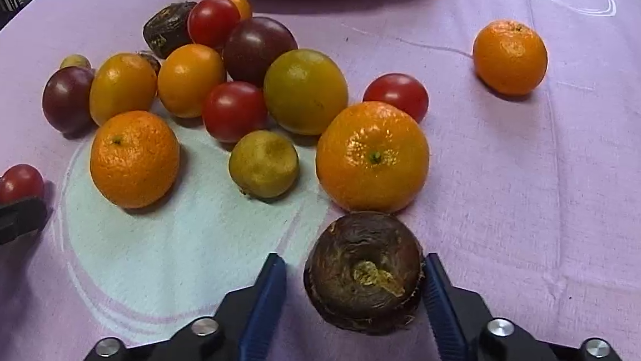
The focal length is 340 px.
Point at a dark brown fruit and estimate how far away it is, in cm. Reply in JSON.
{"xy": [363, 267], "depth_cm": 10.7}
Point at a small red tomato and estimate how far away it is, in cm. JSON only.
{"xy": [397, 88], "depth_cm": 14.8}
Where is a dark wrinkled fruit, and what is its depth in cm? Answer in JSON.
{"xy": [165, 31], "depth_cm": 18.7}
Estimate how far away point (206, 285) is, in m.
0.12
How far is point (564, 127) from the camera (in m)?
0.17
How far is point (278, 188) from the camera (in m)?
0.13
